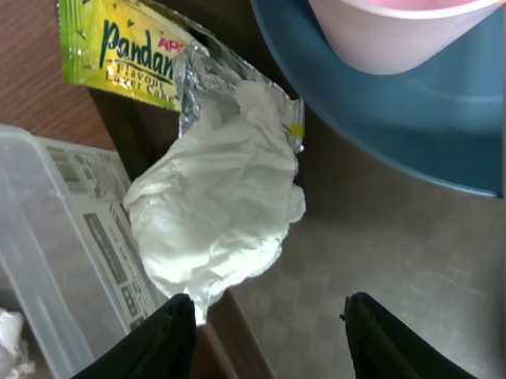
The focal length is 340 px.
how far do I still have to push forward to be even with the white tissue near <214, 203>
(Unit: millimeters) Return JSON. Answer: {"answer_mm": 62}
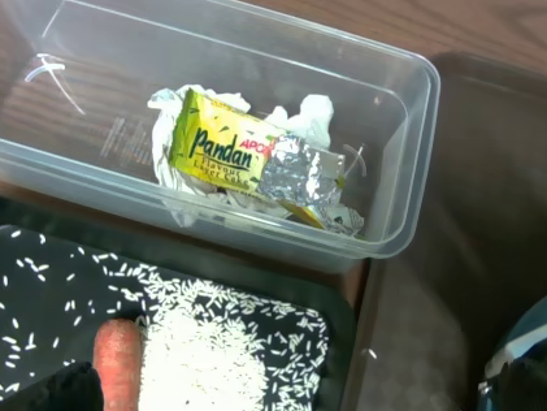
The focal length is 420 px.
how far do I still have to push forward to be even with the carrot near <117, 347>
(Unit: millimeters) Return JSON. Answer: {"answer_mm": 125}
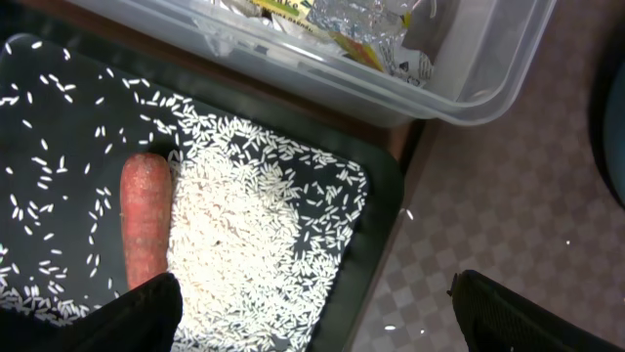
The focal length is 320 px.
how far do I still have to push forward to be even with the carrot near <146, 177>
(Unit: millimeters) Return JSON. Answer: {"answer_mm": 88}
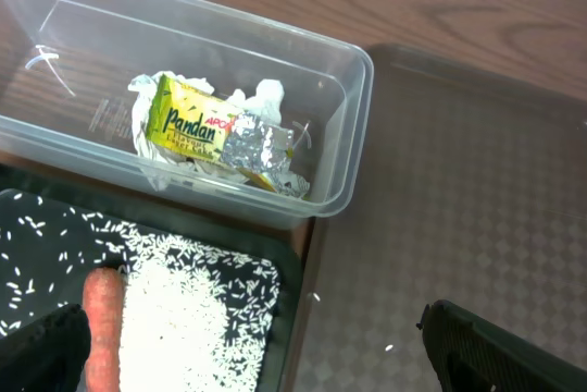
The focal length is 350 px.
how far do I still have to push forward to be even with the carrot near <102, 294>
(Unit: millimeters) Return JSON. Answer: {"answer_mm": 124}
